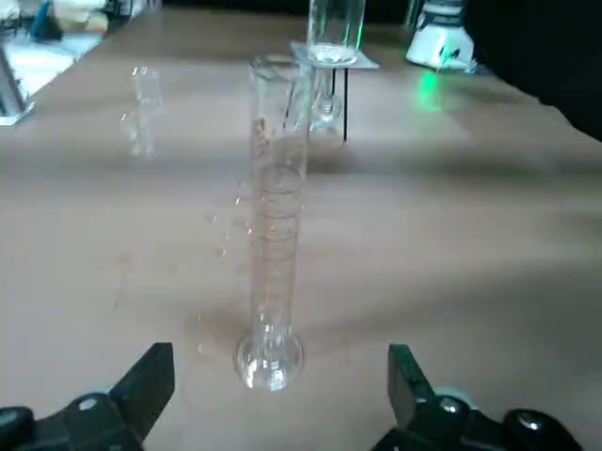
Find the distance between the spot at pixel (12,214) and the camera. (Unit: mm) 430 millimeters
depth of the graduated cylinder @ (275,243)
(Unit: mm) 266 millimeters
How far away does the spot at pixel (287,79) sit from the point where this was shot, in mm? 193 millimeters
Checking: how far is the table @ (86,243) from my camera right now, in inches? 15.9 inches
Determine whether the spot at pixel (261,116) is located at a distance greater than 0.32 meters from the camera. No
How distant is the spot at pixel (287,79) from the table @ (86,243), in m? 0.328 meters
